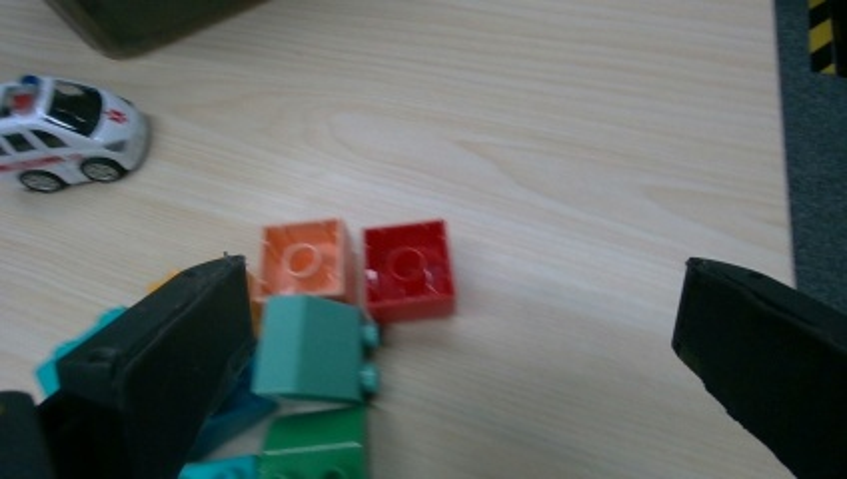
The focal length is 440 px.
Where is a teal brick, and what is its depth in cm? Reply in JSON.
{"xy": [308, 348], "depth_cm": 13.7}
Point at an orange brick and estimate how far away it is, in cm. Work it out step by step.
Pixel: (304, 258)
Endpoints: (262, 261), (350, 261)
Size in pixels = 350 − 262 = 88 px
Real size ≈ 3.3 cm
Depth = focal length × real size ÷ size in pixels = 440 × 3.3 ÷ 88 = 16.5 cm
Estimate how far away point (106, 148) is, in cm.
19.9
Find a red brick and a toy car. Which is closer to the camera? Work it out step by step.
Red brick: pixel (406, 268), depth ≈ 16.2 cm
Toy car: pixel (60, 136), depth ≈ 18.9 cm
Compare the depths: 16.2 < 18.9
Answer: red brick
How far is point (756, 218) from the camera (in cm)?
18.2
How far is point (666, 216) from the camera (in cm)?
18.5
